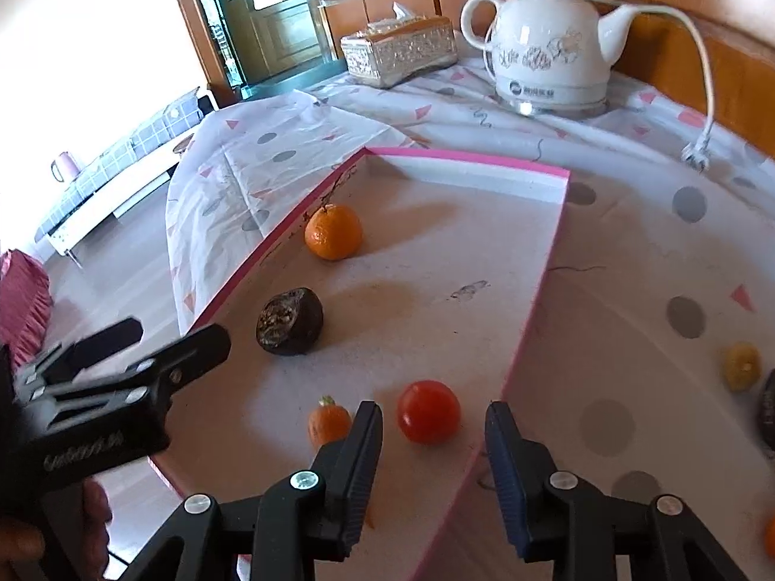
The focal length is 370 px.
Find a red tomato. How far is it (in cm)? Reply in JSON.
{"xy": [429, 412], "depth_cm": 15.6}
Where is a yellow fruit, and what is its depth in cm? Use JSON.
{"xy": [741, 367], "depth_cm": 15.1}
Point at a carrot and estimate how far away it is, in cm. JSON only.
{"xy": [329, 422], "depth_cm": 16.1}
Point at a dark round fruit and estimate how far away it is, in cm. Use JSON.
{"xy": [290, 322], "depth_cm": 19.7}
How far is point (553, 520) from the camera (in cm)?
6.9
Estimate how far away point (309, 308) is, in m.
0.203
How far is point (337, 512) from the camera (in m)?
0.070
